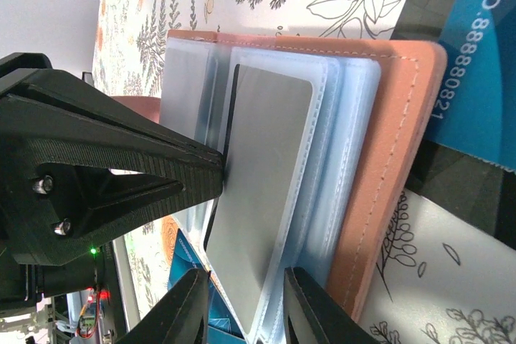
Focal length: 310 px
Operator: Between the tan card holder located at [412, 60] and the image centre, which has the larger pixel x-coordinate, the centre or the object?
Robot: The object
Operator: With x increasing rightward, is the step dx from the blue VIP card located at [488, 121] to the image centre positive?
Robot: No
